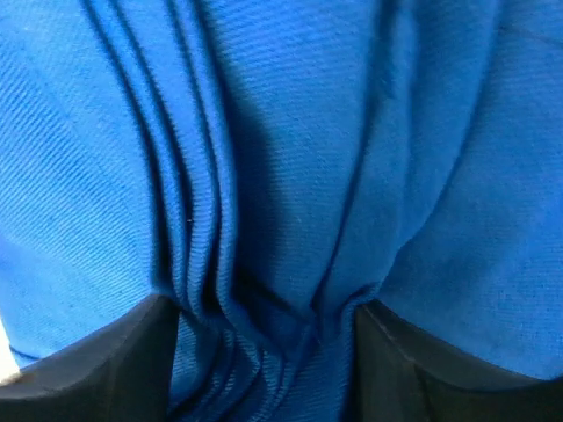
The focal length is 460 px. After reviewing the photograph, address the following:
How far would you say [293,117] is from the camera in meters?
0.11

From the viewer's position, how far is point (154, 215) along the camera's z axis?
0.12m

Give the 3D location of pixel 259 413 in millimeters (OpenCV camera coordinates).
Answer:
(-7, 59, 132)

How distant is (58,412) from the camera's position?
2.32 inches

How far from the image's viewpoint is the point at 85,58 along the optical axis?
0.362 feet

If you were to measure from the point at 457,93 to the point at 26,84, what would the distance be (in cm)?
11.3

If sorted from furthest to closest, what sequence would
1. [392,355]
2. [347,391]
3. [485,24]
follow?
[347,391], [485,24], [392,355]

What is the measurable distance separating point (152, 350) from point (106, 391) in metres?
0.03

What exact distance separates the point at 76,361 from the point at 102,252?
0.06m

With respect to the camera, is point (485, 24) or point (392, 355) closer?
point (392, 355)

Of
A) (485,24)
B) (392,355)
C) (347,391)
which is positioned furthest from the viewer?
(347,391)

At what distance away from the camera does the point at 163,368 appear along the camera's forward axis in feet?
0.39

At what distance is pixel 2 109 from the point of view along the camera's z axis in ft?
0.41

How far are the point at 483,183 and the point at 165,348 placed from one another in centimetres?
9.7

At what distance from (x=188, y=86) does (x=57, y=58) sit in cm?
3.7

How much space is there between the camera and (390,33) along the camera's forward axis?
0.352ft

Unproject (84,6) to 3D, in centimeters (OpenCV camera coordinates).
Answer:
(-4.6, -4.8, 10.5)

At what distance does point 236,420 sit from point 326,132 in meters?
0.09

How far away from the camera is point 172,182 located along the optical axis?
117 mm

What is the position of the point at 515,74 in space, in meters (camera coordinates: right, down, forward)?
(0.057, -0.033, 0.115)

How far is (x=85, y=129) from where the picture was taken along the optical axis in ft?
0.40

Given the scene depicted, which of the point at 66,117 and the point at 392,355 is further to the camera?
the point at 66,117
